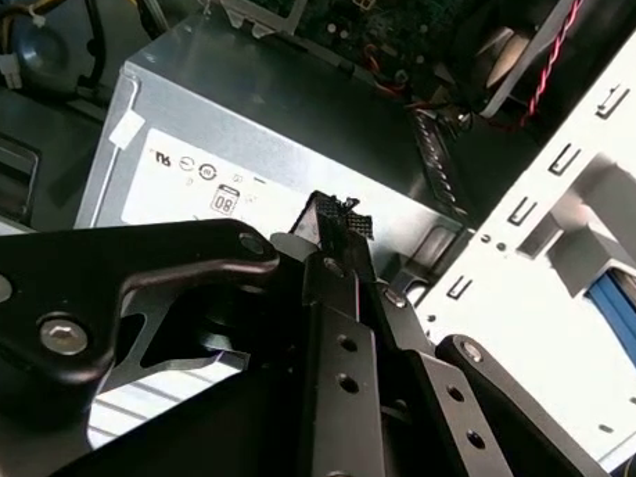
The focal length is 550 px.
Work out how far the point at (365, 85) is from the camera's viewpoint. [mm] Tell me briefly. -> The estimated depth of the point at (365, 85) from the camera is 325 mm.
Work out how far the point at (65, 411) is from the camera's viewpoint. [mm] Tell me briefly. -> The estimated depth of the point at (65, 411) from the camera is 68 mm.
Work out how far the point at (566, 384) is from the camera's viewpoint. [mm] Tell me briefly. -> The estimated depth of the point at (566, 384) from the camera is 470 mm.
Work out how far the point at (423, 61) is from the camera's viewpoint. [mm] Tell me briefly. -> The estimated depth of the point at (423, 61) from the camera is 318 mm.
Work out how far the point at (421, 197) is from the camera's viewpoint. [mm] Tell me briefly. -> The estimated depth of the point at (421, 197) from the camera is 217 mm.
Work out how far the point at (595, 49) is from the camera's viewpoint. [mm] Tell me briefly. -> The estimated depth of the point at (595, 49) from the camera is 178 mm.
